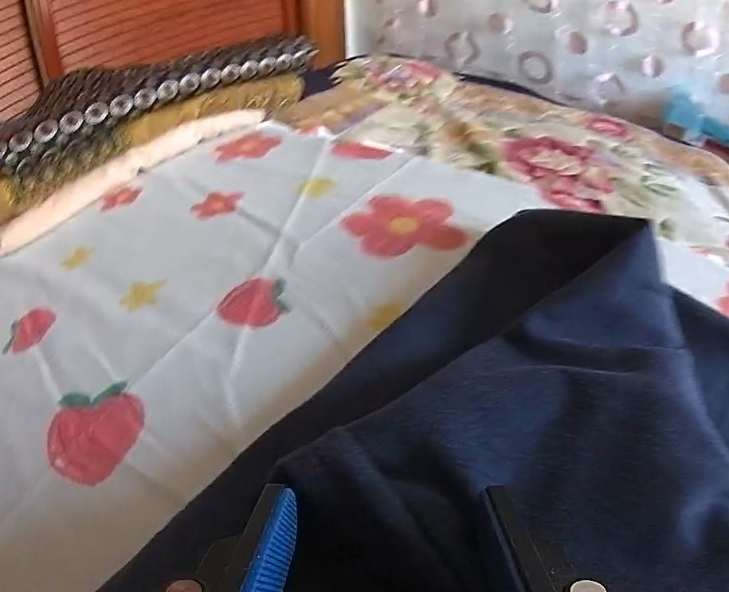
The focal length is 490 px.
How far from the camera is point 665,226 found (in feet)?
2.494

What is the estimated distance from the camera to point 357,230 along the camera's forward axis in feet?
0.906

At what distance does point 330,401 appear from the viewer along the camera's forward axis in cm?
16.3

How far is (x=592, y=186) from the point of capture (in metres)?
0.847

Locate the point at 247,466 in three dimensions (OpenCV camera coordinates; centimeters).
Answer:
(-3.6, 5.1, 14.1)

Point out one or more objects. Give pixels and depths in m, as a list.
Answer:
- navy garment (589, 472): 0.130 m

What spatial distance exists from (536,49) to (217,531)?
1988mm

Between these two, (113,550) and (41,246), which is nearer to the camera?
(113,550)

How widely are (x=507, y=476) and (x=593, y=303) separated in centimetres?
9.4

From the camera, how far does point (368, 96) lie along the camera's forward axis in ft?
3.704

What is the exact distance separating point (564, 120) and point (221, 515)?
1.203 m

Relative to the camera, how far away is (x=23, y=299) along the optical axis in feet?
0.738

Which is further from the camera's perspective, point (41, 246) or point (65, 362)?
point (41, 246)

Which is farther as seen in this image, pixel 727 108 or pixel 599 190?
pixel 727 108

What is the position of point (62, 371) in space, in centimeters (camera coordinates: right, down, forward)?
(-13.4, 2.8, 18.8)

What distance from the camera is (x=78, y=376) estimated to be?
0.611 ft

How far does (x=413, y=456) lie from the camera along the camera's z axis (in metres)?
0.129

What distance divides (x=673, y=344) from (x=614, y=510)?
0.093m
